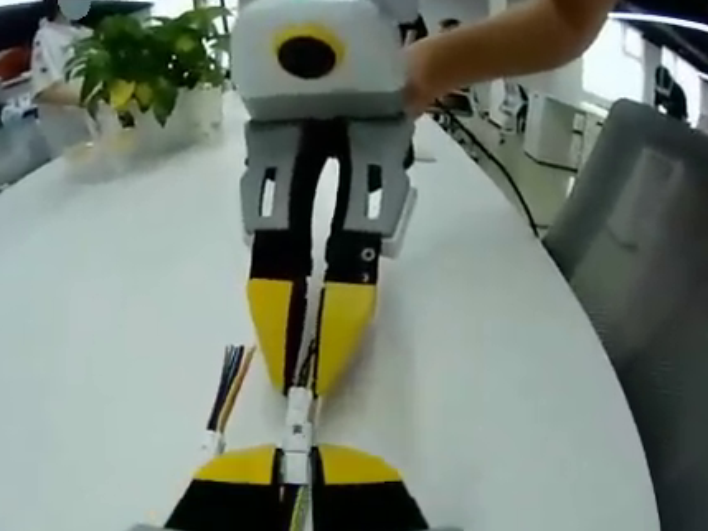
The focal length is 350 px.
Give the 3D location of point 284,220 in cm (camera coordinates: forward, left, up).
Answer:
(16.4, 3.3, 2.2)

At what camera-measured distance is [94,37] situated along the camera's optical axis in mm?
411

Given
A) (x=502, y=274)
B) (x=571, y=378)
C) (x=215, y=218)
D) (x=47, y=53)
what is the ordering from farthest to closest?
(x=47, y=53) → (x=215, y=218) → (x=502, y=274) → (x=571, y=378)

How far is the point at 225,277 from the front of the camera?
0.261 m

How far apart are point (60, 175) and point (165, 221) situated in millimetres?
598

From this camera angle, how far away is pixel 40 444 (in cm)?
12.0

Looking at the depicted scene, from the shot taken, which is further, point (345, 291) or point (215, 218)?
point (215, 218)

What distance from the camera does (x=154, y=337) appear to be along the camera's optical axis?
0.669ft

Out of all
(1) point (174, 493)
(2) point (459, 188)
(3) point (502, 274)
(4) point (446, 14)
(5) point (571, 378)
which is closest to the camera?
(1) point (174, 493)

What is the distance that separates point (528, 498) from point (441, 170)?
0.419 meters

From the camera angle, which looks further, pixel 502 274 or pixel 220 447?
pixel 502 274

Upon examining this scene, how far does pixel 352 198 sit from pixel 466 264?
0.153 meters

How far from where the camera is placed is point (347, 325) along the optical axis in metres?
0.152

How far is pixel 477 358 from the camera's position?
0.647 feet

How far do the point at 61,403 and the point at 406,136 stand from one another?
25.8 cm

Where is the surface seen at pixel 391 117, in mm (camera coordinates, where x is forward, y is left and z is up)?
(165, -21, 75)

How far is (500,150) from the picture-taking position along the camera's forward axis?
3.217 metres

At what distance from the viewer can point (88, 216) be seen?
37.6 centimetres

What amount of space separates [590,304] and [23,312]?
52.1 centimetres

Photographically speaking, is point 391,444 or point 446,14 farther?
point 446,14

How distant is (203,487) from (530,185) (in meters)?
2.915

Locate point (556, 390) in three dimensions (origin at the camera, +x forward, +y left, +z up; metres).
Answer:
(0.174, -0.126, -0.072)

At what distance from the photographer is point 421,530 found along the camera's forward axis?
6.0cm
